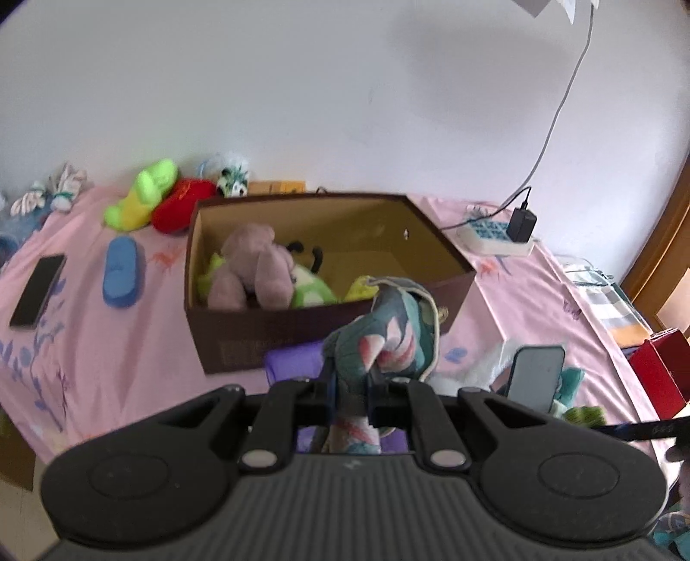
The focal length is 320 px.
camera range to the surface at (x=606, y=140) - 685 mm
the surface at (x=606, y=140) to the brown cardboard box near (x=268, y=340) dist - 1068 mm
the mauve plush near (x=255, y=268) depth from viewpoint - 326 mm
camera range to the brown cardboard box near (x=268, y=340) - 294 mm
d_depth(the surface at (x=407, y=114), the surface at (x=91, y=342)) - 296 mm
distance the surface at (x=611, y=306) to the mauve plush near (x=255, y=268) - 939 mm
larger camera distance the surface at (x=611, y=306) or the surface at (x=267, y=153) - the surface at (x=611, y=306)
